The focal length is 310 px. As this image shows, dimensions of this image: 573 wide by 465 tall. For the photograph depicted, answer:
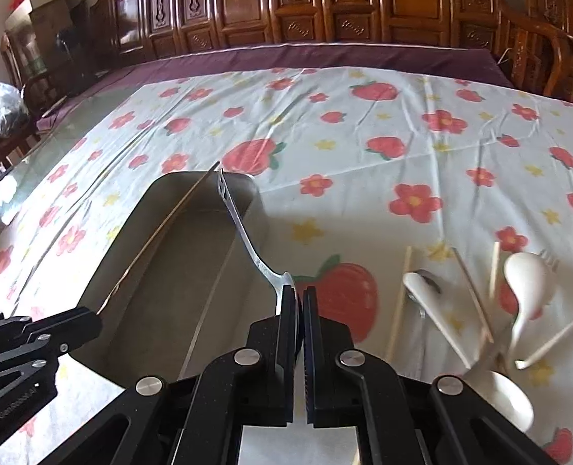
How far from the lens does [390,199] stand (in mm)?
303

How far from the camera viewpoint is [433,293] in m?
0.22

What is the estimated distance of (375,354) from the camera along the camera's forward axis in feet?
0.68

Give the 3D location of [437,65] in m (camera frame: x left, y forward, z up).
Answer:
(-0.450, 0.757, 0.499)

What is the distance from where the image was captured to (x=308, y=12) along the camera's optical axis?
38.60 inches

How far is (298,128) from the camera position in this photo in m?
0.41

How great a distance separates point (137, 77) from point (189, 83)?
0.76m

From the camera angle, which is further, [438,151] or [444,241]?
[438,151]

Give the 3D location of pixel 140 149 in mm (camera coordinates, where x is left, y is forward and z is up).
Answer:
(239, 457, 132)

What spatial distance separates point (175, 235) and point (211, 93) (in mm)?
362

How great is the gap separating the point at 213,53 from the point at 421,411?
1363 mm

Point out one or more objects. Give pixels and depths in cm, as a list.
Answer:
- steel spoon (244, 226): 24.2 cm

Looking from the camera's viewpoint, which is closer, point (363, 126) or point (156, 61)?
point (363, 126)

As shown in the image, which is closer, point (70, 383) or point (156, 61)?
point (70, 383)

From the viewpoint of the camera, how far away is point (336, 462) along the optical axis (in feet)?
0.53

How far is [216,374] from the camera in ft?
0.24

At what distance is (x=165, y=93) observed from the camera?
0.61 metres

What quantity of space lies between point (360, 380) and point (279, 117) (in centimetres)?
42.5
